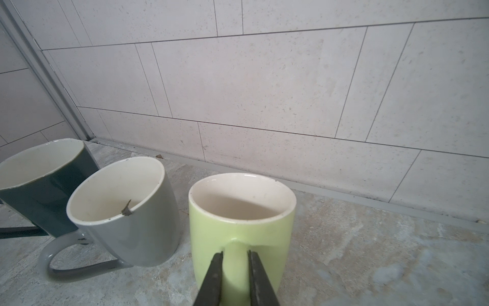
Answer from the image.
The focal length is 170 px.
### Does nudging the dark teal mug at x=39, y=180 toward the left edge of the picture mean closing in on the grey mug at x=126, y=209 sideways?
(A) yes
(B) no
B

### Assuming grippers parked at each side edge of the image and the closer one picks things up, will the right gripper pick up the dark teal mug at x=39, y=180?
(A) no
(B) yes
A

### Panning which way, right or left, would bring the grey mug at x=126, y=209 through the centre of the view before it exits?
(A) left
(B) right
A

